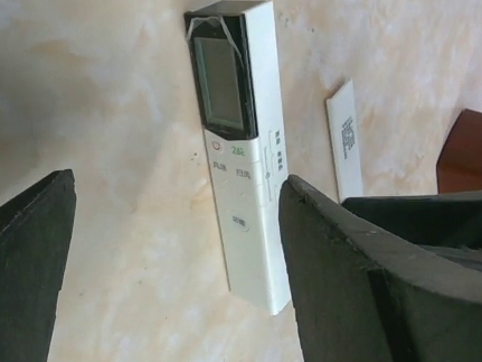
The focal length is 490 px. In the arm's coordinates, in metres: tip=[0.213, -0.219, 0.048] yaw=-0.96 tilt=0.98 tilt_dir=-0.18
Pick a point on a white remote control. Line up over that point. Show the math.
White remote control: at (232, 28)
Spot straight below the gripper: (93, 160)
Error right in the image ≈ 0.046 m
Error up in the image ≈ 0.046 m
Image right, in the arm's axes = (cos(yaw), sin(yaw)) = (cos(-0.96), sin(-0.96)) = (0.574, -0.819)
Image up, in the arm's axes = (-sin(yaw), cos(yaw)) = (0.819, 0.574)
Move = error right × image right + error up × image up = 0.046 × (0.574, -0.819) + 0.046 × (0.819, 0.574) = (0.064, -0.011) m
Goal = tip + move = (0.213, -0.219) + (0.064, -0.011) = (0.277, -0.230) m
Length of the move = √(0.064² + (-0.011)²) = 0.065 m
Lined up before the move (within 0.02 m)? 0.065 ≥ 0.02, so no
